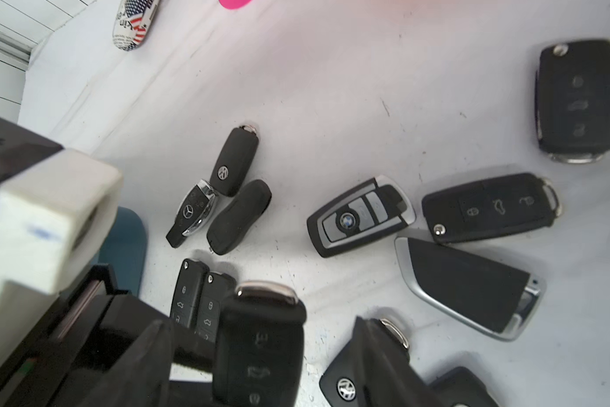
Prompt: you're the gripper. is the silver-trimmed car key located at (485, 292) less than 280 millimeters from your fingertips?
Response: Yes

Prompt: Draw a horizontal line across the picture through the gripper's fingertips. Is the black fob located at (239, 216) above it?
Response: Yes

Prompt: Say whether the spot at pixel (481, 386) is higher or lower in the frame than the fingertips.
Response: Lower

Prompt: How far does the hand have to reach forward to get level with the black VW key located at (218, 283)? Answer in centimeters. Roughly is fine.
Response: 13 centimeters

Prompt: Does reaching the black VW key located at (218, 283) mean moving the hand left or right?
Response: Left

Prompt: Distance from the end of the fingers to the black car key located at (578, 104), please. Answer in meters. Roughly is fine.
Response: 0.22 meters

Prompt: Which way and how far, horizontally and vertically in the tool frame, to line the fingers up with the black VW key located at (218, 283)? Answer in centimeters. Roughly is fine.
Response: Left by 4 centimeters and down by 12 centimeters

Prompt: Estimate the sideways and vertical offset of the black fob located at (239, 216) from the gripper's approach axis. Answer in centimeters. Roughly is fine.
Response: Left by 2 centimeters and down by 7 centimeters

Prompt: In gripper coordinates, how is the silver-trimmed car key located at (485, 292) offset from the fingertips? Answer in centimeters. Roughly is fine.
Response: Right by 13 centimeters, down by 5 centimeters and forward by 6 centimeters

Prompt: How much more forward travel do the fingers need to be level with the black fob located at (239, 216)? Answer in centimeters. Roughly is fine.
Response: 16 centimeters

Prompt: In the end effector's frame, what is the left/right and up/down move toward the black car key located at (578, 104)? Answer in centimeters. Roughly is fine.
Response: Right by 18 centimeters and up by 4 centimeters

